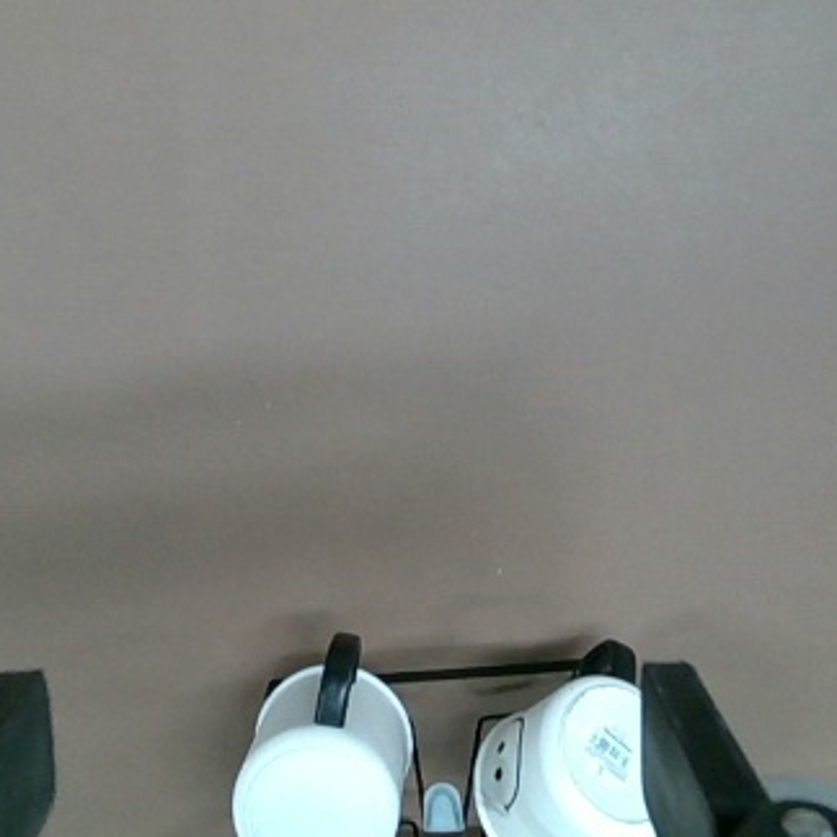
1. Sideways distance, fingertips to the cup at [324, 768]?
left by 3.2 cm
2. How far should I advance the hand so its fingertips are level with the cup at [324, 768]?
32.1 cm
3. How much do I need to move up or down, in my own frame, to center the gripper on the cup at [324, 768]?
down by 20.7 cm
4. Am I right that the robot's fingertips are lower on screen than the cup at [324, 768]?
no
